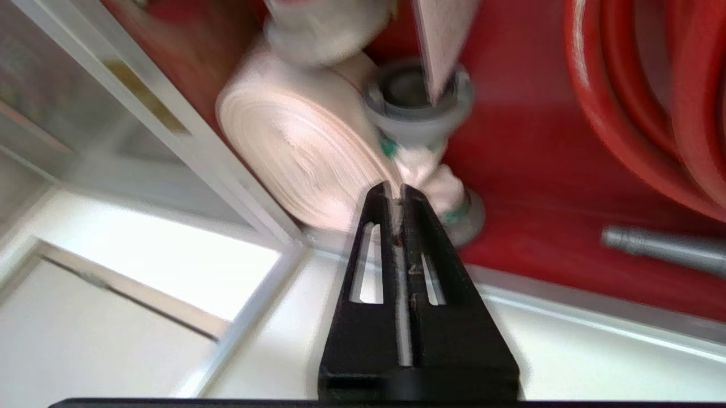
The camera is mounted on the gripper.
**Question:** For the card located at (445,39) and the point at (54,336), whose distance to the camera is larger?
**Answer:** The point at (54,336).

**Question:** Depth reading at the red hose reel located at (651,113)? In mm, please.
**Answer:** Roughly 251 mm from the viewpoint.

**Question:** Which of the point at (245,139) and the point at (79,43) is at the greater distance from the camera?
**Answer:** The more distant is the point at (245,139).

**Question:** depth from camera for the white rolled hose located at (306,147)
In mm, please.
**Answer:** 408 mm or so.

